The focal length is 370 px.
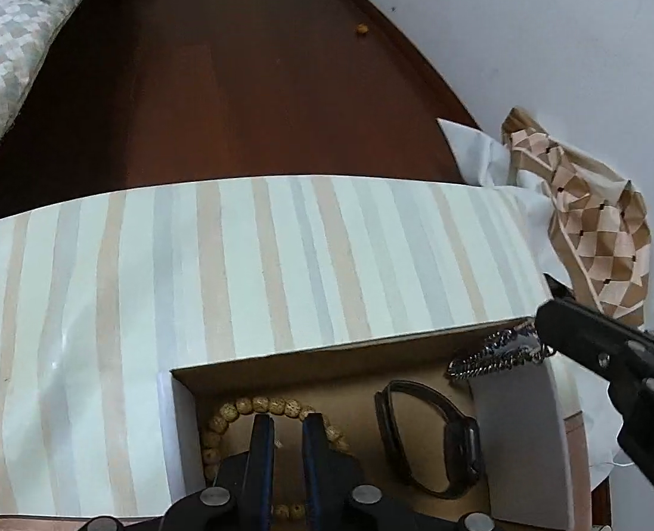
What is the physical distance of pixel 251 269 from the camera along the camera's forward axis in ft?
0.728

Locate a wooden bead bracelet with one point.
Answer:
[232,410]

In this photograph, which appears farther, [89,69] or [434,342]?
[89,69]

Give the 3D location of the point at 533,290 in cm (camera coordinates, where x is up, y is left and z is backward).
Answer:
(-1.4, -17.5, -27.5)

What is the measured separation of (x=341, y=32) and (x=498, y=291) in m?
1.457

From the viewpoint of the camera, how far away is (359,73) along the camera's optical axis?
116.5 cm

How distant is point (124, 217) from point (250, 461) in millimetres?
196

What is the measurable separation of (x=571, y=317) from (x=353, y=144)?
3.021 feet

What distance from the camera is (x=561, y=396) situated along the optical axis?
23.7cm

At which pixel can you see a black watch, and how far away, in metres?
(434, 443), 0.194 metres

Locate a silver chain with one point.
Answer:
(494,353)

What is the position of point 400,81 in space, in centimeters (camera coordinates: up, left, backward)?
(67.7, -28.0, -120.4)

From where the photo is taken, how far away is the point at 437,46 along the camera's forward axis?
1113 mm

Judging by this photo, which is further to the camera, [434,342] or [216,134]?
[216,134]

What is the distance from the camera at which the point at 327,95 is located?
105.8 cm

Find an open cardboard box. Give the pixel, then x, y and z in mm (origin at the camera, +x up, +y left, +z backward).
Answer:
[524, 449], at (-96, -115, -165)

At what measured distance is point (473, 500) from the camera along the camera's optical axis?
7.26 inches

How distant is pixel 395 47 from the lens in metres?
1.340

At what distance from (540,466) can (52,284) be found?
0.310 metres

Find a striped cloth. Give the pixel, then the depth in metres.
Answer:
(160, 306), 0.197 metres

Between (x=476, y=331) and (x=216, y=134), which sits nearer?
(x=476, y=331)

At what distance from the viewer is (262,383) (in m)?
0.169
